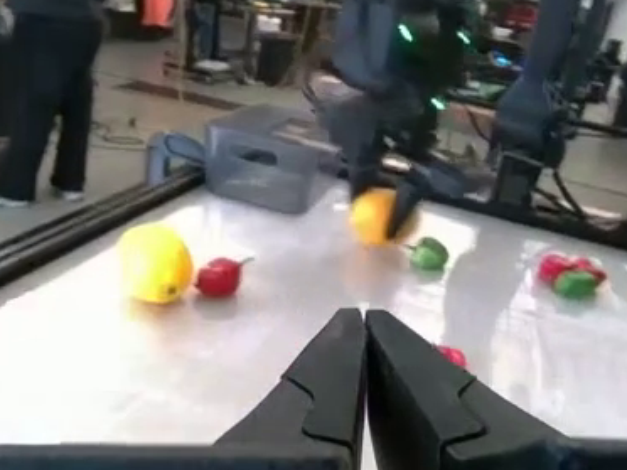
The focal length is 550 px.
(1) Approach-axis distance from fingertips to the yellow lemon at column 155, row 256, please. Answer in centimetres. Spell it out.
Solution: twenty-six centimetres
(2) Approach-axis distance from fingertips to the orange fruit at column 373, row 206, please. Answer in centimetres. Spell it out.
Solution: forty-three centimetres
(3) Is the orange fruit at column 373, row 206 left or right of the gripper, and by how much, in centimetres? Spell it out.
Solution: right four centimetres
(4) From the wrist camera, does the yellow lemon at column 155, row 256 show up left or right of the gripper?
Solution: left
